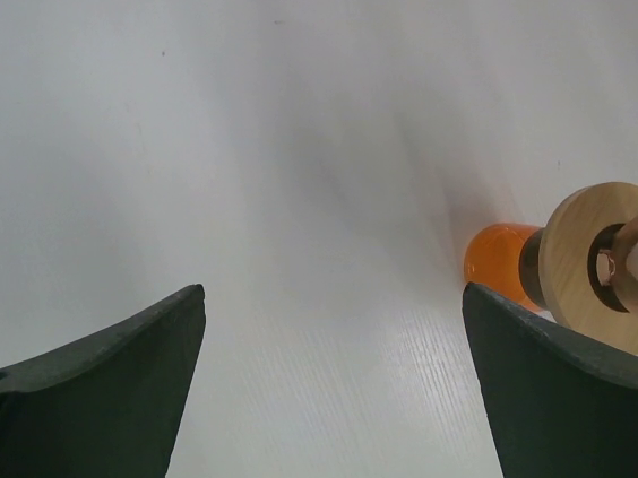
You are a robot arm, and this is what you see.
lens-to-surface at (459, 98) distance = 0.43m
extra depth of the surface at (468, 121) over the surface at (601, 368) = 0.36m
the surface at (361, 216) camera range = 0.40m
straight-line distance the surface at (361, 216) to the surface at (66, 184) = 0.24m
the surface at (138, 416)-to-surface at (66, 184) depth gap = 0.25m
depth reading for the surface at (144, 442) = 0.10m
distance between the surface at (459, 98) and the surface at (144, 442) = 0.42m
